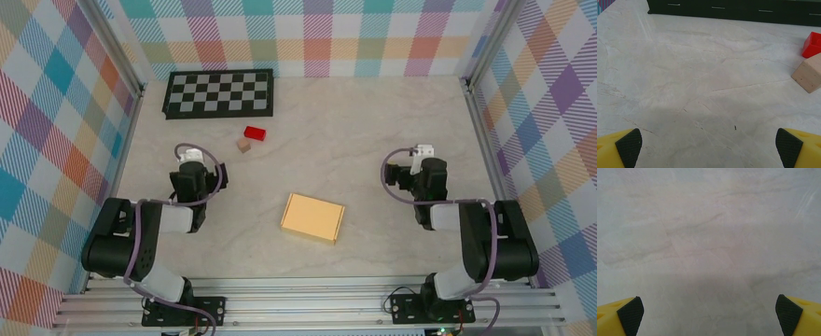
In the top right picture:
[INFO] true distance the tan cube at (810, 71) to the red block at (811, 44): 2.0 in
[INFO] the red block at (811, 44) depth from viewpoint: 7.0 in
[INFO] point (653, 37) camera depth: 8.9 in
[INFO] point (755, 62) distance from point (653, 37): 6.6 in
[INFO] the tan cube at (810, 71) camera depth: 6.0 in
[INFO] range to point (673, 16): 10.2 in
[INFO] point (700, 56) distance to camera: 7.8 in
